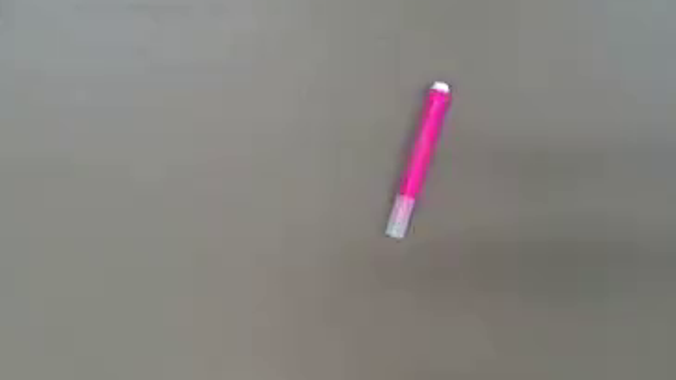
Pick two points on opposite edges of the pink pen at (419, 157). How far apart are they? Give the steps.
True span ≈ 13.4 cm
Edges: (394, 238), (443, 82)
Apparent span = √((443 - 394)² + (238 - 82)²) = 164 px
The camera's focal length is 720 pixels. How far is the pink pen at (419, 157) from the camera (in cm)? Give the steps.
Depth = focal length · true span / apparent span = 720 · 13.4 / 164 = 58.8 cm
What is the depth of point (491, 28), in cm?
58.1
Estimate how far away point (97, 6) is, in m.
0.59
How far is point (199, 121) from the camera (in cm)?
60.2
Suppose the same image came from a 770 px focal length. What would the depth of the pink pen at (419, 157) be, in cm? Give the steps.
Depth = focal length · true span / apparent span = 770 · 13.4 / 164 = 62.9 cm
